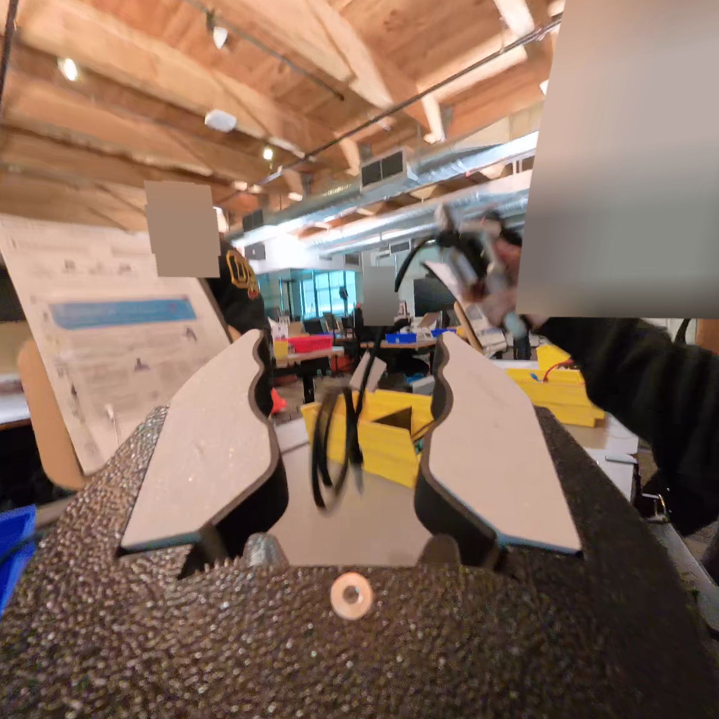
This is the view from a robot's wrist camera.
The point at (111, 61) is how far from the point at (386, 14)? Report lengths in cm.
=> They're about 222.7 cm apart.
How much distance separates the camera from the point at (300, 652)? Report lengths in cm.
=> 4.3 cm.
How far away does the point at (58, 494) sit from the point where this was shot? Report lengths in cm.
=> 192.3 cm.
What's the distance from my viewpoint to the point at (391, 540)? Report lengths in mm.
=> About 433 mm.
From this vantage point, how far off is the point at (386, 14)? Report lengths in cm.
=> Roughly 284.8 cm.
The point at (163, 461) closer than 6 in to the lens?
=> yes
